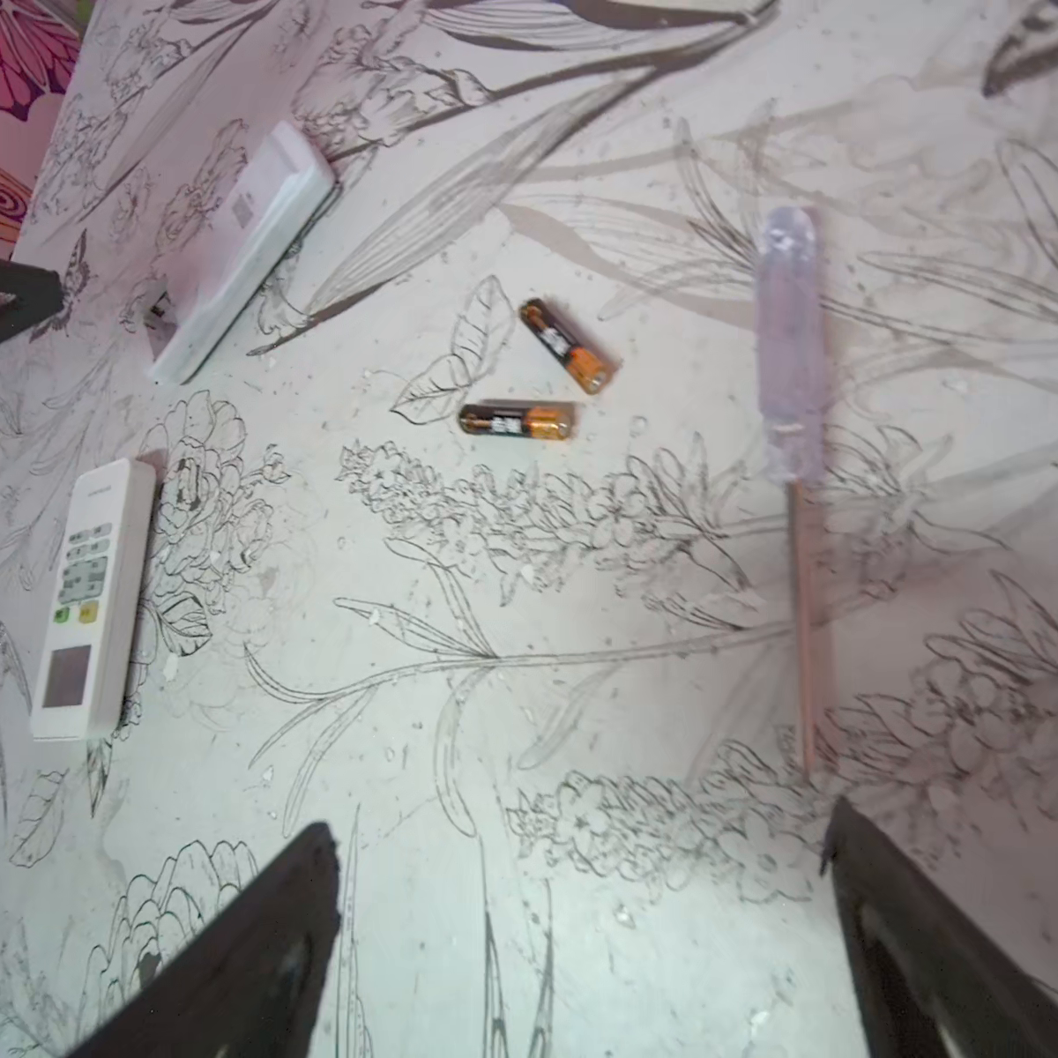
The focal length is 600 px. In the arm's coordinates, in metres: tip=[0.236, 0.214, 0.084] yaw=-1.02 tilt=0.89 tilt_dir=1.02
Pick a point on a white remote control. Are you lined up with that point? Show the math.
White remote control: at (95, 600)
Going straight down, the gripper lands at: (715, 798)
Offset right in the image ≈ -0.297 m
Offset up in the image ≈ 0.072 m
Image right, in the arm's axes = (cos(yaw), sin(yaw)) = (cos(-1.02), sin(-1.02)) = (0.523, -0.852)
Image up, in the arm's axes = (-sin(yaw), cos(yaw)) = (0.852, 0.523)
Move = offset right × image right + offset up × image up = -0.297 × (0.523, -0.852) + 0.072 × (0.852, 0.523) = (-0.094, 0.291) m
Target = tip + move = (0.236, 0.214) + (-0.094, 0.291) = (0.142, 0.505) m
Distance to move = √((-0.094)² + 0.291²) = 0.306 m
Lined up (within 0.02 m)? 0.306 ≥ 0.02, so no
